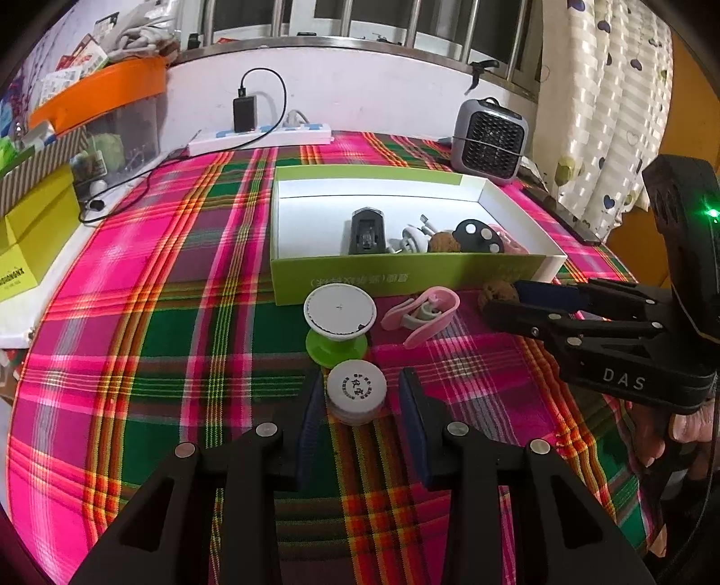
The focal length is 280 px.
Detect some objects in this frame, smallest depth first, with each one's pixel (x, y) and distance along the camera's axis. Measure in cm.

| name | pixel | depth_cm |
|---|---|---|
| white round bottle cap | [357, 389] | 11.6 |
| green and white stand | [339, 316] | 12.6 |
| white round bottle cap | [338, 312] | 12.8 |
| pink clip | [427, 315] | 15.9 |
| black plastic device | [367, 233] | 19.0 |
| black polka dot object | [473, 236] | 21.7 |
| green and white box | [312, 207] | 24.9 |
| black plastic device | [573, 224] | 33.5 |
| gray fan heater | [489, 139] | 33.7 |
| black power adapter | [244, 106] | 35.1 |
| white power strip | [315, 134] | 40.2 |

